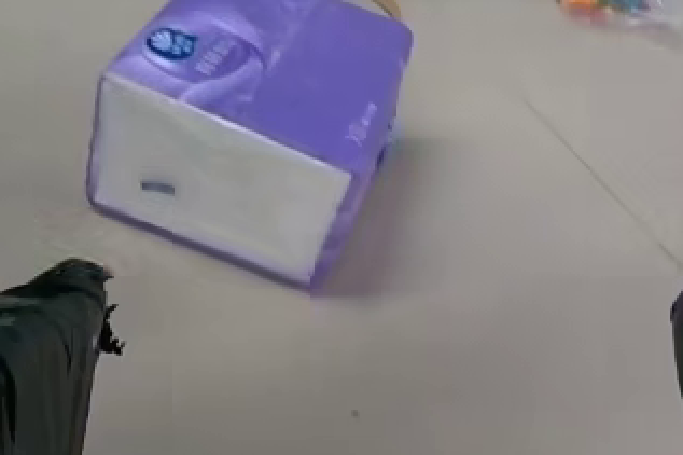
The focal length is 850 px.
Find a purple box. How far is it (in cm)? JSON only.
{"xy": [246, 113], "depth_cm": 26.7}
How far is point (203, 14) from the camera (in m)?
0.301
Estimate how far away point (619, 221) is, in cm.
36.8
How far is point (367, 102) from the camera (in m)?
0.292
